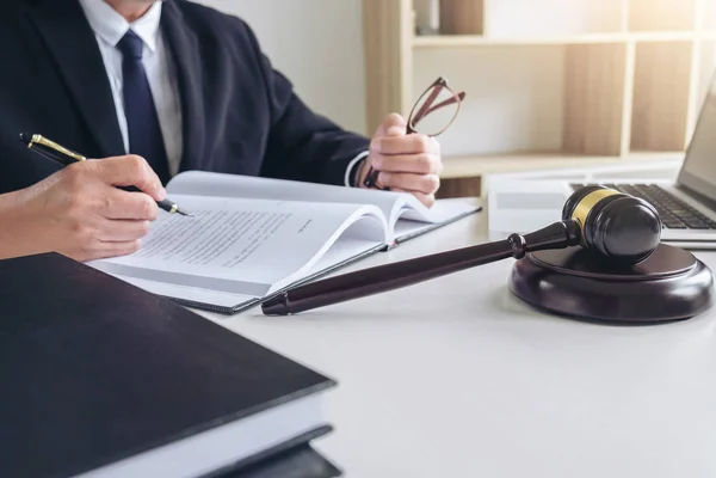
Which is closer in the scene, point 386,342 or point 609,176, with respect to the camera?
point 386,342

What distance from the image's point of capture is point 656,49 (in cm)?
222

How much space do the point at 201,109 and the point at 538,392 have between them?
98cm

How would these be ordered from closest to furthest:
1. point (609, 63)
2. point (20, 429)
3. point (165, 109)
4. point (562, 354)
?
point (20, 429), point (562, 354), point (165, 109), point (609, 63)

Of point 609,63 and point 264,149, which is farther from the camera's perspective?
point 609,63

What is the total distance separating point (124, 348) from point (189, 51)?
1057 mm

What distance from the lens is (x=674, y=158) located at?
2.18m

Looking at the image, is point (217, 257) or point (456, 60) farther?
point (456, 60)

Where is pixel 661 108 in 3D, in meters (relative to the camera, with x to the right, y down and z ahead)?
(0.91, -0.39, 2.25)

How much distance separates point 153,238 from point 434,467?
1.84 feet

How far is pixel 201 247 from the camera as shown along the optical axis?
0.80 m

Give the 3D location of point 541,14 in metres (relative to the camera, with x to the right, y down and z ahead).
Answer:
(0.54, -0.67, 2.23)

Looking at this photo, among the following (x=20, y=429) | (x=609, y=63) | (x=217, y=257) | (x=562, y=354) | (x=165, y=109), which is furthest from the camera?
(x=609, y=63)

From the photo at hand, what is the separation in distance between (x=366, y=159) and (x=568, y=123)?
4.22 ft

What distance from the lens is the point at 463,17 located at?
2.03 metres

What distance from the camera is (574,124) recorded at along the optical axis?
2.31 meters

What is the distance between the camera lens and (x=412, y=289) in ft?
2.33

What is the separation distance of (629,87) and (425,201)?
126 centimetres

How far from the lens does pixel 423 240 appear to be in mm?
914

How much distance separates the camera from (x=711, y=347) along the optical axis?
0.55 metres

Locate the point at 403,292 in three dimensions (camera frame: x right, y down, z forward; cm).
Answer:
(4, 5, 70)

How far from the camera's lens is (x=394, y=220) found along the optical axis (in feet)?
2.92

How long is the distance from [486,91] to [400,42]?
1.68 ft
